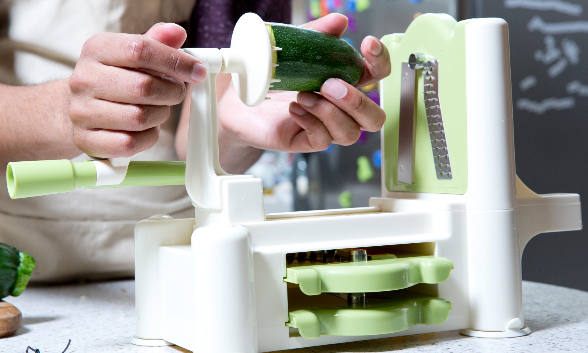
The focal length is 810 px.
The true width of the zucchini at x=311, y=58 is four centimetres.
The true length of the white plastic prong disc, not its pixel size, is six centimetres.
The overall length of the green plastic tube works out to eleven centimetres.
